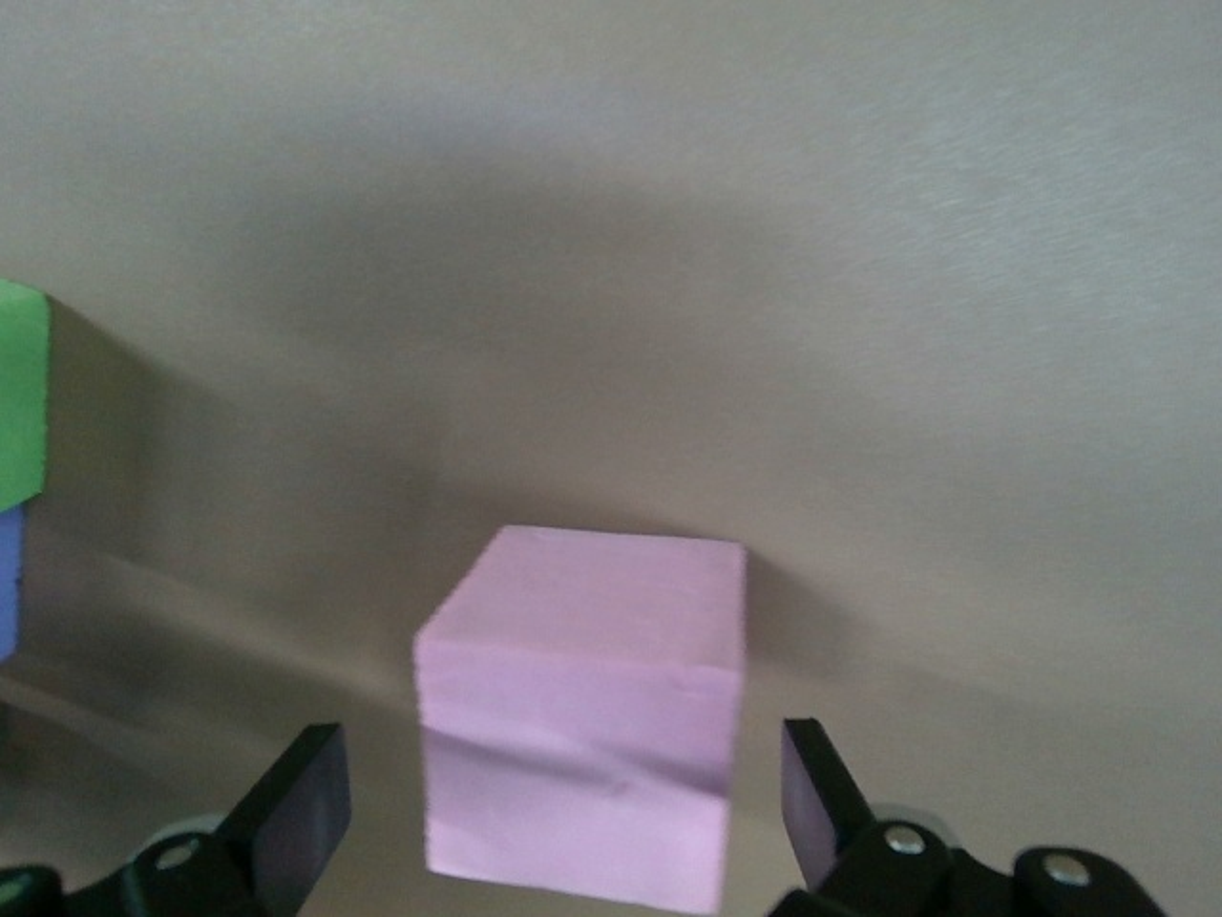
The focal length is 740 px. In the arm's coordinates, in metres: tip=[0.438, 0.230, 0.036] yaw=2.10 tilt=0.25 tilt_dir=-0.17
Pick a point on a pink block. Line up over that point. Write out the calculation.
Pink block: pixel (585, 736)
Where the gripper would land: (567, 730)
Gap right in the image: about 0.009 m
Gap up in the image: about 0.018 m
Image right, in the arm's axes = (cos(yaw), sin(yaw)) = (cos(2.10), sin(2.10)) = (-0.505, 0.863)
Image up, in the arm's axes = (-sin(yaw), cos(yaw)) = (-0.863, -0.505)
Move = gap right * image right + gap up * image up = 0.009 * (-0.505, 0.863) + 0.018 * (-0.863, -0.505) = (-0.020, -0.001) m
New position = tip + move = (0.438, 0.230) + (-0.020, -0.001) = (0.418, 0.229) m
Distance to move = sqrt((-0.020)^2 + (-0.001)^2) = 0.02002 m
Lined up before the move (within 0.02 m)? 0.02002 >= 0.02, so no
